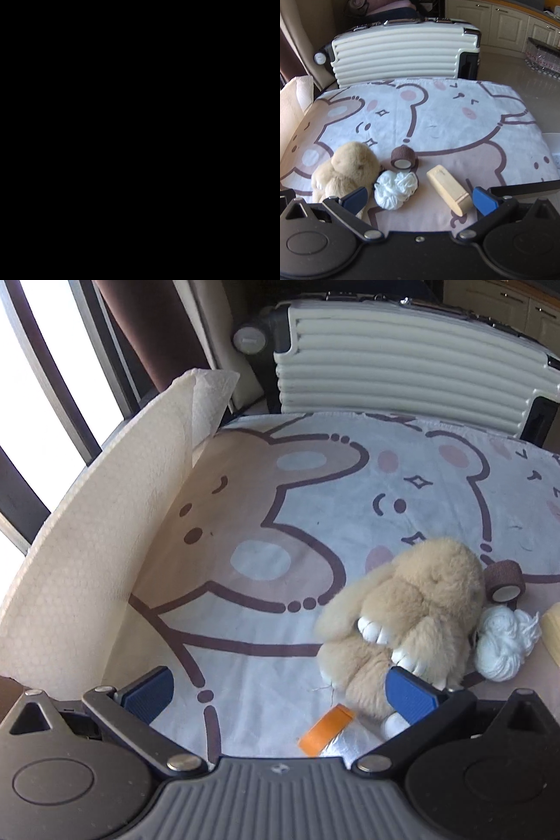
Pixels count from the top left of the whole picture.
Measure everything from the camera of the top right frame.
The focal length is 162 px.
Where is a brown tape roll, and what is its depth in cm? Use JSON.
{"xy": [403, 158], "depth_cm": 27.7}
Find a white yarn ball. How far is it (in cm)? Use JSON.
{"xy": [394, 188], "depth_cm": 24.2}
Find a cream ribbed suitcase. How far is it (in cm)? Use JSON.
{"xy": [401, 52], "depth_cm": 42.1}
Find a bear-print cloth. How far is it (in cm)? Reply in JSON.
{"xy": [440, 119], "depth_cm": 38.3}
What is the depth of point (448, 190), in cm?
23.2
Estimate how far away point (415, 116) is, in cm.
39.3
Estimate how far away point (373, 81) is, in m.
0.499
